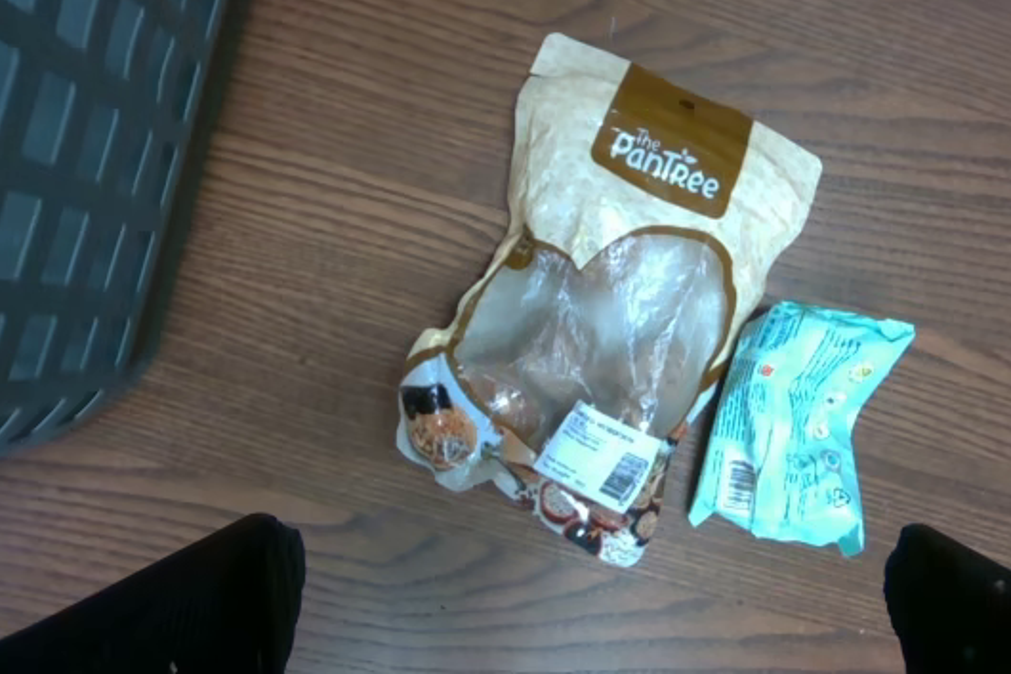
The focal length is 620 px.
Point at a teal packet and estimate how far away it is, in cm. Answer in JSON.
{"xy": [819, 352], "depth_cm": 28.6}
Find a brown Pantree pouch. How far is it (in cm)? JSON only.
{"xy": [556, 388], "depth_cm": 27.6}
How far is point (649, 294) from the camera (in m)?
0.283
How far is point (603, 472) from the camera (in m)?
0.280
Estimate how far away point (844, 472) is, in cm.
29.1
